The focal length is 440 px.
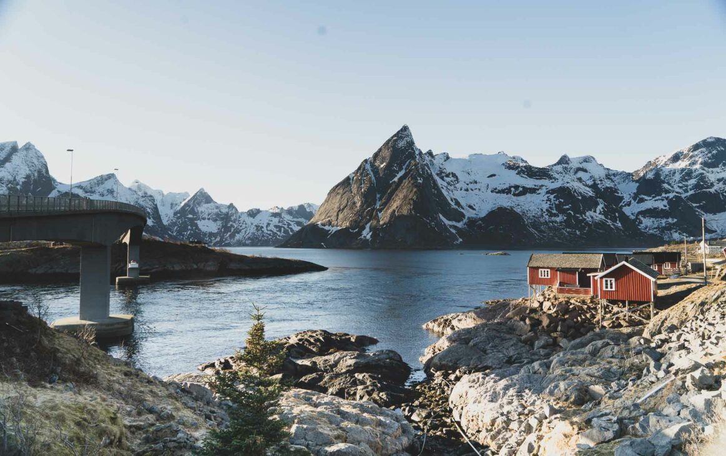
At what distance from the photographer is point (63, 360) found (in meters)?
17.5

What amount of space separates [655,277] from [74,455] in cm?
4635

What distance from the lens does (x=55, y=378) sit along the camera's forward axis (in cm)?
1625

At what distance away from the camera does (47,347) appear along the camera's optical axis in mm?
17766

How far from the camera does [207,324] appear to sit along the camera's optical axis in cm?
5341

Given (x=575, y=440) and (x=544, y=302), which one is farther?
(x=544, y=302)

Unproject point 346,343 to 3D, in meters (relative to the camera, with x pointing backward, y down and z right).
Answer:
(-43.22, 11.31, -1.65)

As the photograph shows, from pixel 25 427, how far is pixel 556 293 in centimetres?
5099

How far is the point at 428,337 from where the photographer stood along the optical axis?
49031mm

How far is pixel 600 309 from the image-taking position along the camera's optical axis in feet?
135

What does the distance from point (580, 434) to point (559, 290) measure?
38.5 meters

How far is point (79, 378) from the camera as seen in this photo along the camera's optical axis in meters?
17.0

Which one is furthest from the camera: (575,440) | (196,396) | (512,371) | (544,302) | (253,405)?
(544,302)

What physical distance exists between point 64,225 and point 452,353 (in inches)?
1385

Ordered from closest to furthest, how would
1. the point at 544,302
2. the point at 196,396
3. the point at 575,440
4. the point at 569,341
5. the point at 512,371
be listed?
the point at 575,440, the point at 196,396, the point at 512,371, the point at 569,341, the point at 544,302

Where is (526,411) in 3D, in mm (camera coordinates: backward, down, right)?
(-22172, 9211, 8195)

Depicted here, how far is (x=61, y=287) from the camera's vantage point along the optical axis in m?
79.5

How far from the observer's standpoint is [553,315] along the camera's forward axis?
43.6m

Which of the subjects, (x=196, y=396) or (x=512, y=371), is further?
(x=512, y=371)

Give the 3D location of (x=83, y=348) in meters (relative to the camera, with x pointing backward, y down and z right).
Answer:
(-20.03, 5.44, -12.63)

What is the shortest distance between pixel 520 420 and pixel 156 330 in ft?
134

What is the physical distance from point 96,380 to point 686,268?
75660 mm

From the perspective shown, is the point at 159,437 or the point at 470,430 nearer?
the point at 159,437
